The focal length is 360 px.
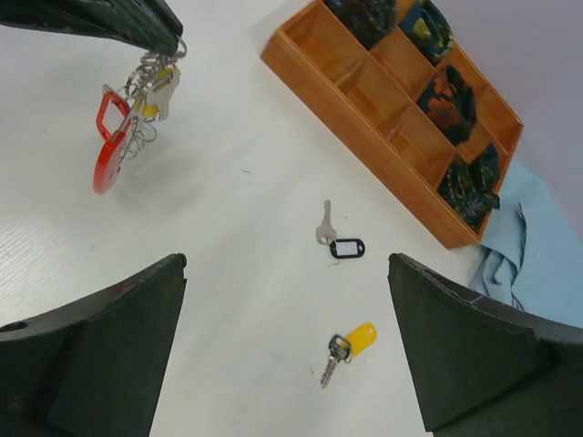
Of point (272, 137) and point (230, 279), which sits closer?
point (230, 279)

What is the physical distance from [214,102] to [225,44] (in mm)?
78

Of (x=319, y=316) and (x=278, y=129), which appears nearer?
(x=319, y=316)

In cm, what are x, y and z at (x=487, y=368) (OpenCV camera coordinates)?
(4.2, 3.2, 7.6)

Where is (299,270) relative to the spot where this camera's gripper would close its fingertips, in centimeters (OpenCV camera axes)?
(1.0, 3.5, 21.6)

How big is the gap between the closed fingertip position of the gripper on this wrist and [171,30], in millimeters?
123

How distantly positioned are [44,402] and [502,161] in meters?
0.57

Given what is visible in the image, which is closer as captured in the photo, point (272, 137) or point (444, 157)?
point (272, 137)

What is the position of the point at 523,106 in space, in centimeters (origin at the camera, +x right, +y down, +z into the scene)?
(36.2, -17.8, 54.9)

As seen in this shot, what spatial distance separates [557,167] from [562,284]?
207 millimetres

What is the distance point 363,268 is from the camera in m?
0.40

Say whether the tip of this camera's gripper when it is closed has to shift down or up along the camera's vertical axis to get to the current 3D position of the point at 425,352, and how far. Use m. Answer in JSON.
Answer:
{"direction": "down", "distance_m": 0.024}

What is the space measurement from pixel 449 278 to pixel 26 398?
47.4cm

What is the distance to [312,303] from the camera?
1.191 ft

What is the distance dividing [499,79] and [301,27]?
33.4 cm

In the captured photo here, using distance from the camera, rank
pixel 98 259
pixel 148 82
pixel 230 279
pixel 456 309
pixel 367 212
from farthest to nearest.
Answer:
pixel 367 212, pixel 230 279, pixel 98 259, pixel 148 82, pixel 456 309

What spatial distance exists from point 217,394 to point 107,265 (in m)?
0.14

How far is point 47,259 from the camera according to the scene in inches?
10.63

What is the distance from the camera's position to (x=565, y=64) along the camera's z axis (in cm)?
48.3

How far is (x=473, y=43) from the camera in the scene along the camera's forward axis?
533mm

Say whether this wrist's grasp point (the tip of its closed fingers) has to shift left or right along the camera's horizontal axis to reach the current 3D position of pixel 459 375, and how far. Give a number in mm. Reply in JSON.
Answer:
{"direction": "right", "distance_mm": 44}

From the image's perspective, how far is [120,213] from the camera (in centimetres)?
30.2

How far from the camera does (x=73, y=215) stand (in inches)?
11.23

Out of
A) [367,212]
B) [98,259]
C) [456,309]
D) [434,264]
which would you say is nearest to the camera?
[456,309]

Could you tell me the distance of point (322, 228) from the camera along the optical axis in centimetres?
39.1

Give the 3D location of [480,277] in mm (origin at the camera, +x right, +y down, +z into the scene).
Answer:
(250, 76, 466)

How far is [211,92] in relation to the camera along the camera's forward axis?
37.2 cm
